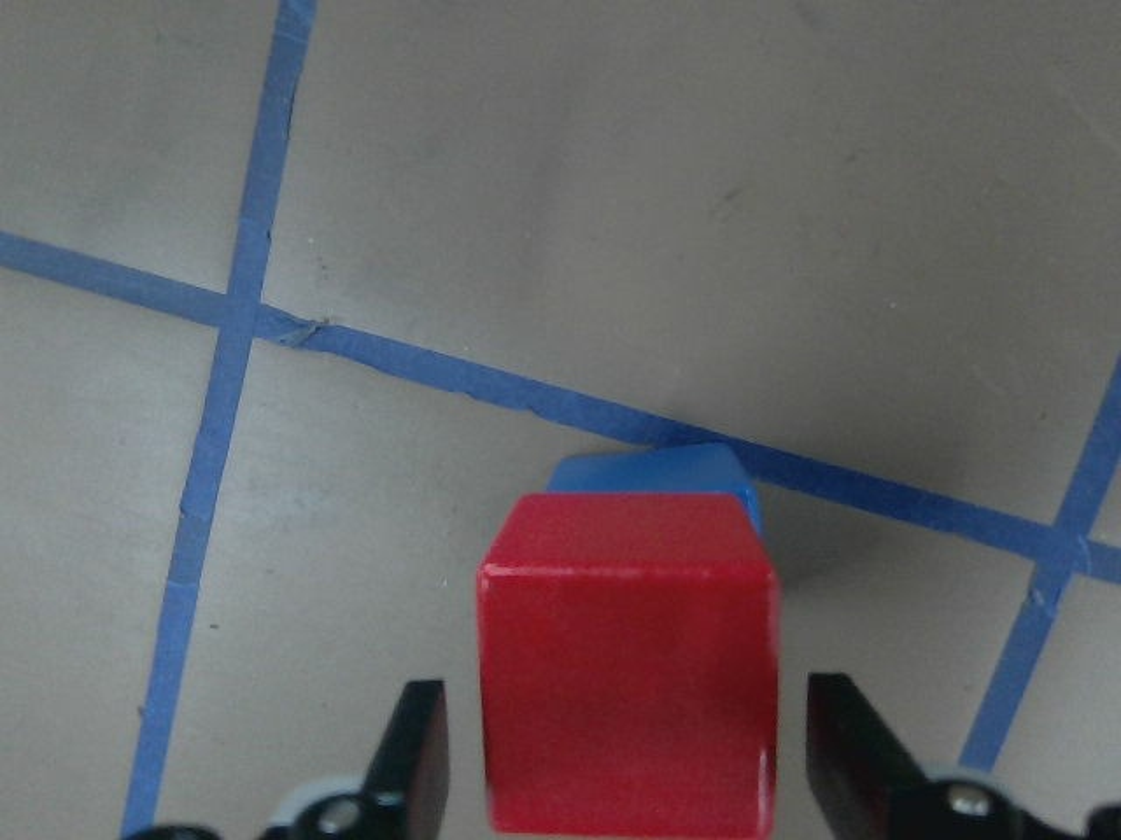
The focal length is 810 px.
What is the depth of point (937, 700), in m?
0.231
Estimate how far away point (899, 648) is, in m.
0.230
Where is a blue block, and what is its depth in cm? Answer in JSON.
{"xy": [659, 476], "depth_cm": 19.2}
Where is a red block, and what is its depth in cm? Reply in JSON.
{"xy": [629, 655], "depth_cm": 13.4}
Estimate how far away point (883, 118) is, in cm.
20.8
